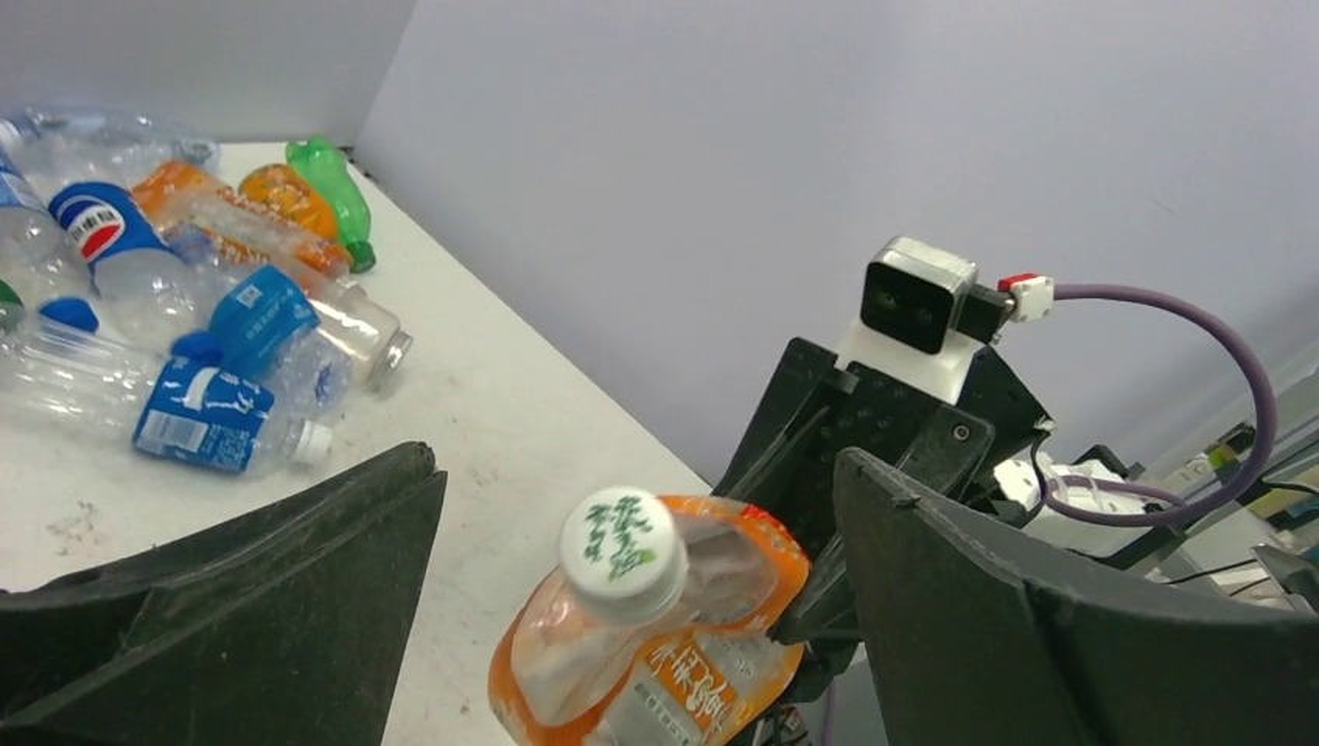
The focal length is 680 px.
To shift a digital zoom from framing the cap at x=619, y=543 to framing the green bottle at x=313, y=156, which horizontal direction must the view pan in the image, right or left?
Left.
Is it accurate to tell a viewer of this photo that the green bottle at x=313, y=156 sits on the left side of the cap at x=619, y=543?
Yes.
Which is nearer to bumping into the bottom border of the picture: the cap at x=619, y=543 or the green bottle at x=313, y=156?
The cap.
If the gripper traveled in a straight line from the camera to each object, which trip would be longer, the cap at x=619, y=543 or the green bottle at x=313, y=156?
The green bottle.
